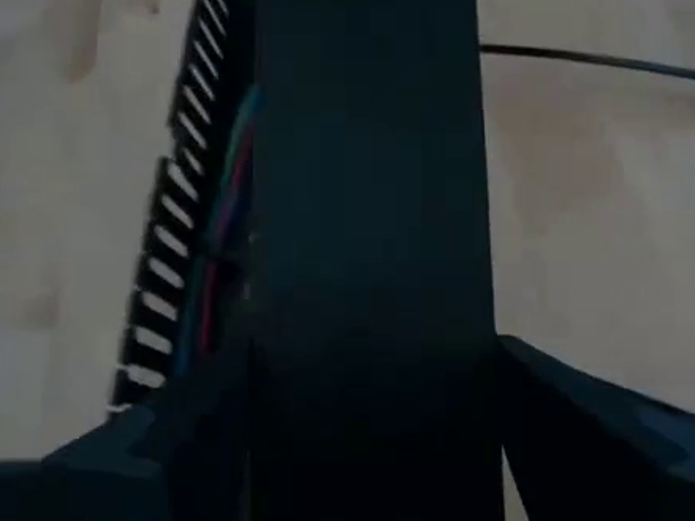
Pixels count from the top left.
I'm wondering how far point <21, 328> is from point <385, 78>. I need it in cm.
22.4 centimetres
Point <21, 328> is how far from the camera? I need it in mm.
242 millimetres
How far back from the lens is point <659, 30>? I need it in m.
0.249 metres
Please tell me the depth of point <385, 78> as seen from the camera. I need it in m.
0.111 metres
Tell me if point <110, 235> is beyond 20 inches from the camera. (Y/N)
N
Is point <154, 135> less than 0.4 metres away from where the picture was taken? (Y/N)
Y
